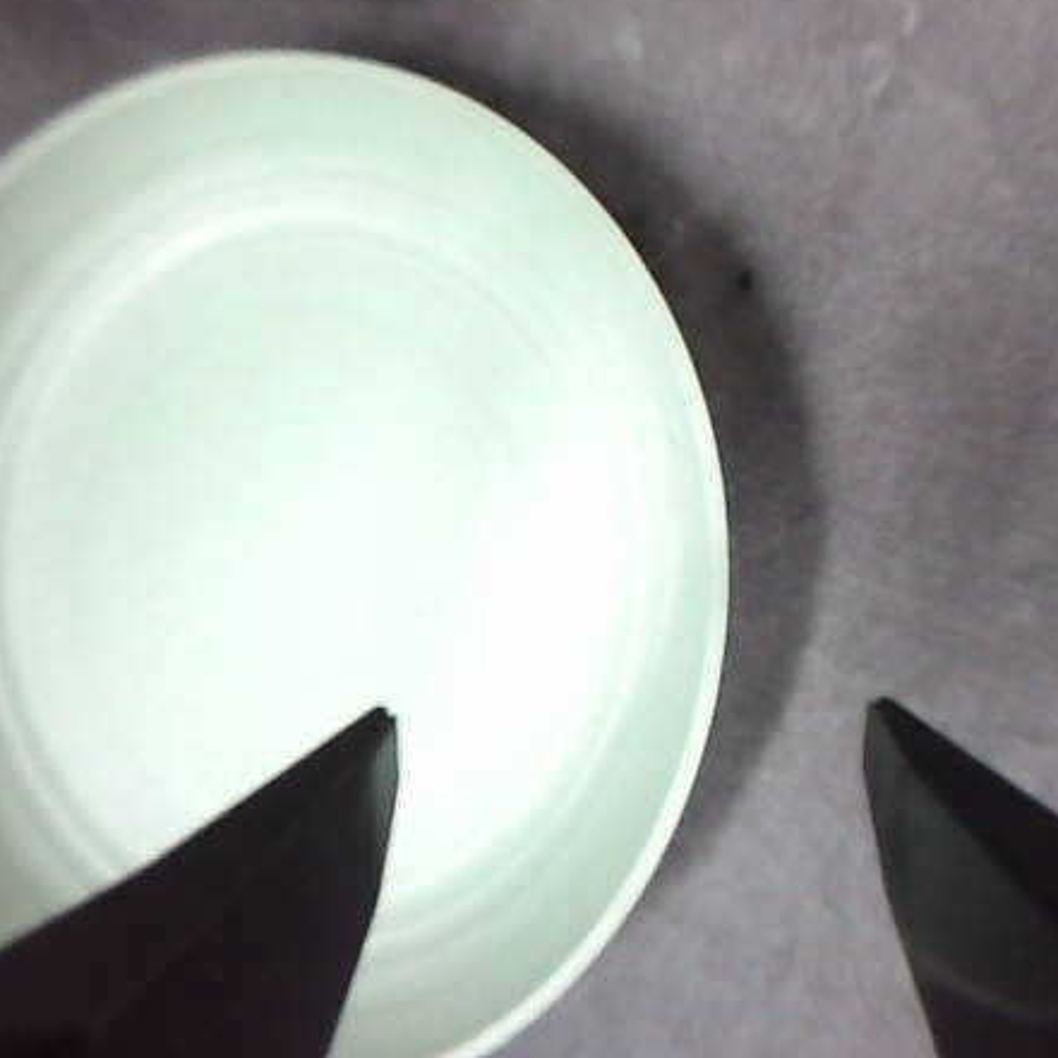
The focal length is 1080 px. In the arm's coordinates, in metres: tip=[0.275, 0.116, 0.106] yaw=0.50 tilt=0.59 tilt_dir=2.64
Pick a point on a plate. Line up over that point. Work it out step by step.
Plate: pixel (279, 411)
Spot straight below the gripper: (780, 689)
Offset right in the picture ≈ -0.105 m
Offset up in the picture ≈ 0.055 m
Picture right, in the arm's axes = (cos(yaw), sin(yaw)) = (cos(0.50), sin(0.50)) = (0.878, 0.479)
Picture up, in the arm's axes = (-sin(yaw), cos(yaw)) = (-0.479, 0.878)
Move = offset right × picture right + offset up × picture up = -0.105 × (0.878, 0.479) + 0.055 × (-0.479, 0.878) = (-0.119, -0.002) m
Target = tip + move = (0.275, 0.116) + (-0.119, -0.002) = (0.156, 0.114) m
Length of the move = √((-0.119)² + (-0.002)²) = 0.119 m
Already lined up (within 0.02 m)? 0.119 ≥ 0.02, so no
